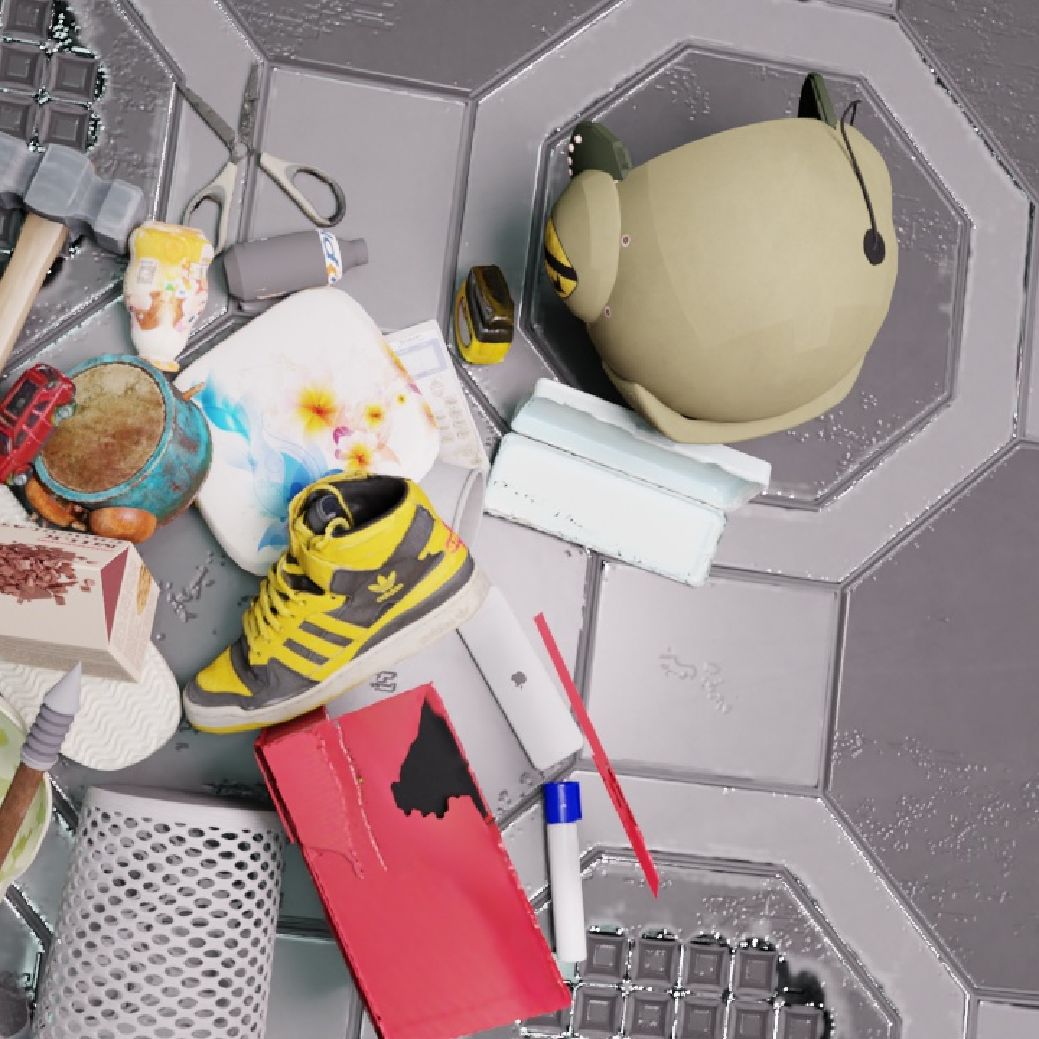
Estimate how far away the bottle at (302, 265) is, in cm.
101.8
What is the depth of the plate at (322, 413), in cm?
97.8
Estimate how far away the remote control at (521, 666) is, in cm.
103.6
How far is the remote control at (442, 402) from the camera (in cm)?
104.3
